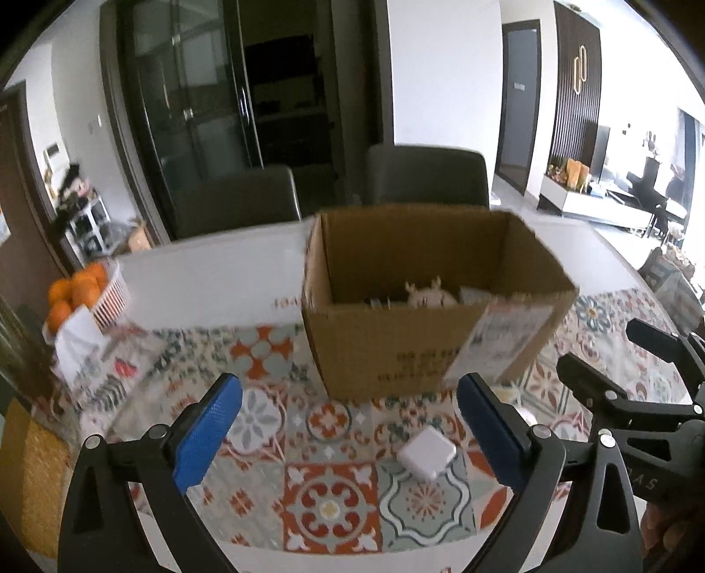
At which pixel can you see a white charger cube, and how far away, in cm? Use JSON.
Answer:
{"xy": [426, 453], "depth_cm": 21.3}

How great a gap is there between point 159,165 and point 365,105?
1263 millimetres

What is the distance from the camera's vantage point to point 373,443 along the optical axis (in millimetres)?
250

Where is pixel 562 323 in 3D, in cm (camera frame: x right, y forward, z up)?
(33.6, 33.0, -3.7)

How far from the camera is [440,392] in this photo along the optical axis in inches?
11.18

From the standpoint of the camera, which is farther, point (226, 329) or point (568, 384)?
point (226, 329)

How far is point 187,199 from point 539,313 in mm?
778

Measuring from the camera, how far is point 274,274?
458 mm

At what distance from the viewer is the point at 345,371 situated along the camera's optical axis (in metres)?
0.236

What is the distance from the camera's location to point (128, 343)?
0.290 metres

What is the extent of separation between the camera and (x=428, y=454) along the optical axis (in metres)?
0.212

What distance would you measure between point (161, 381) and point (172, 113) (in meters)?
1.541

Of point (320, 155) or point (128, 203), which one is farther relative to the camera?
point (320, 155)

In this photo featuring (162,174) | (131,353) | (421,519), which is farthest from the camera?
(162,174)

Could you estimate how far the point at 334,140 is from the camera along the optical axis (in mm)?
1384

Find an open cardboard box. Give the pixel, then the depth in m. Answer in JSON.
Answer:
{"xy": [388, 348], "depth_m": 0.209}

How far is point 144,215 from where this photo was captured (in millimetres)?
1314

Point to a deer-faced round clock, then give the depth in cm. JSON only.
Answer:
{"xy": [430, 296], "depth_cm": 32.4}

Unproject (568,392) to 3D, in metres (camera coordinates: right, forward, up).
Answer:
(0.285, 0.252, -0.120)

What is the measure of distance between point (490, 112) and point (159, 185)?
196.4 centimetres
